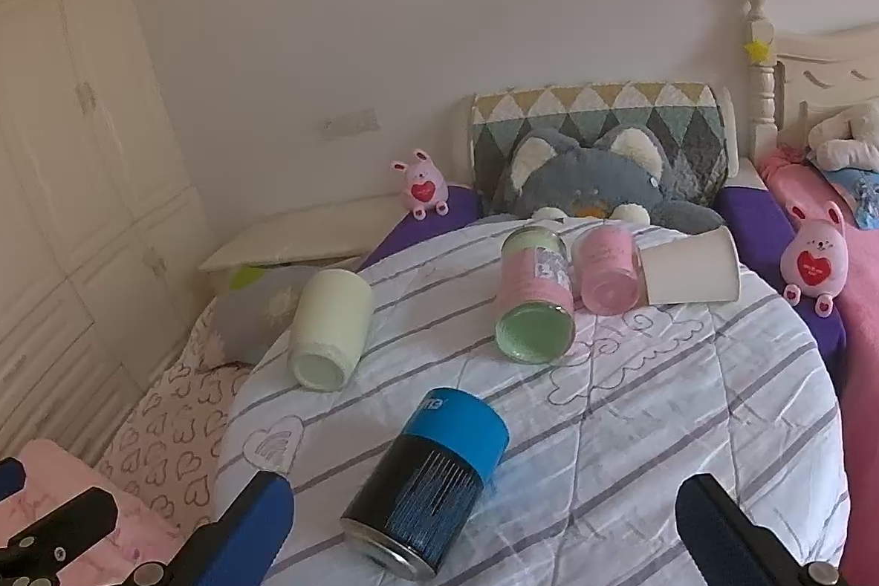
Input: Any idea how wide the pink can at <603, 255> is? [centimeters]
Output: 5.6 cm
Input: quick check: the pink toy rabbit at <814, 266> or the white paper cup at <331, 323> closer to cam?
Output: the white paper cup
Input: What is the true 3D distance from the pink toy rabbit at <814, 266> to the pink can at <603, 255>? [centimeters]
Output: 41.1 cm
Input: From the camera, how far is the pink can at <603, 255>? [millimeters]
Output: 405 mm
